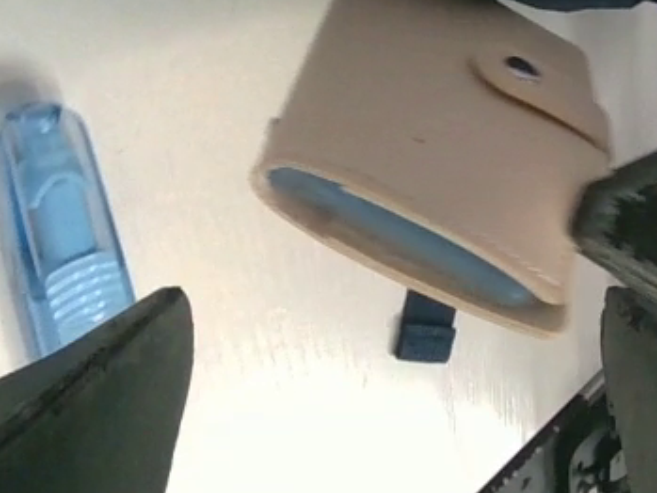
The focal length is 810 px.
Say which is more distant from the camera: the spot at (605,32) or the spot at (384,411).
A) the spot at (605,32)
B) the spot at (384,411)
A
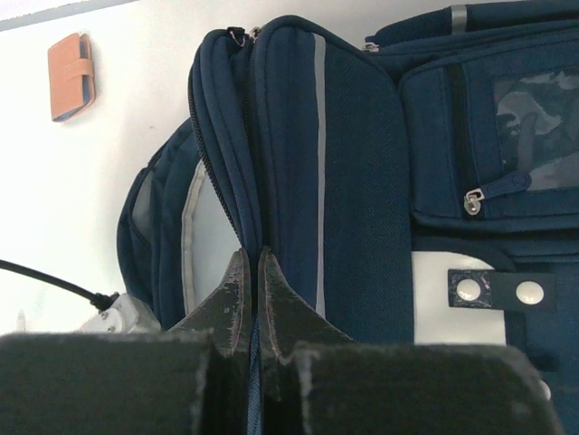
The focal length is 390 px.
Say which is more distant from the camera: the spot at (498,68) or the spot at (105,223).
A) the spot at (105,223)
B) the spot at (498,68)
A
